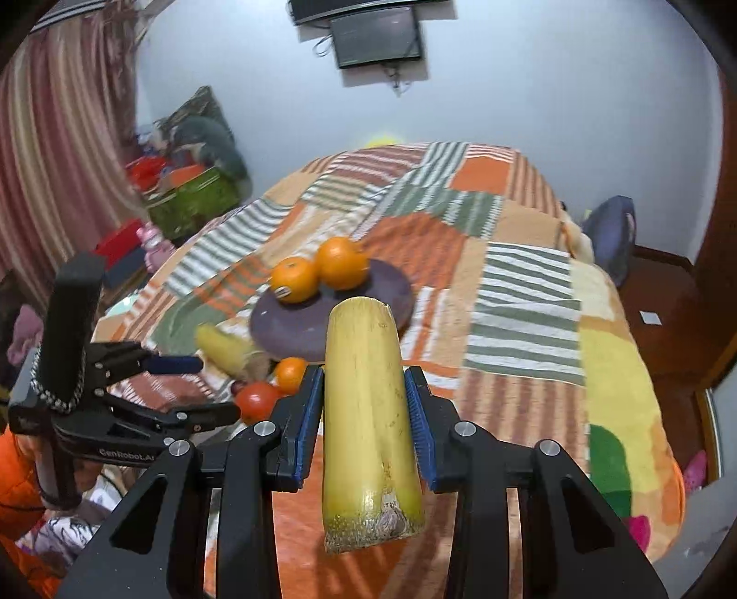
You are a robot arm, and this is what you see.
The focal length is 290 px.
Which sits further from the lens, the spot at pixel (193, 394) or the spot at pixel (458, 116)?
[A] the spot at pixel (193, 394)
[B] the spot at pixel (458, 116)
B
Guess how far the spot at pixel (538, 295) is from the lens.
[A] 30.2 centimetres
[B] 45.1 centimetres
A
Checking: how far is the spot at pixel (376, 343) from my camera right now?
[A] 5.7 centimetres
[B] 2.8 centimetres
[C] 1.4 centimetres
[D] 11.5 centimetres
D
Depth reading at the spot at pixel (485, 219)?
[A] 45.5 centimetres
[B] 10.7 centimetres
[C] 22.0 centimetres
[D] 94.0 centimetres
A
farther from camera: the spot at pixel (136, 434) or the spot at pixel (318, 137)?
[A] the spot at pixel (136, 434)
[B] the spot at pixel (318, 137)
B
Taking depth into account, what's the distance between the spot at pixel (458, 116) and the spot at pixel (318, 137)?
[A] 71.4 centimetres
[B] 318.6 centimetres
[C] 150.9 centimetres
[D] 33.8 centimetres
A
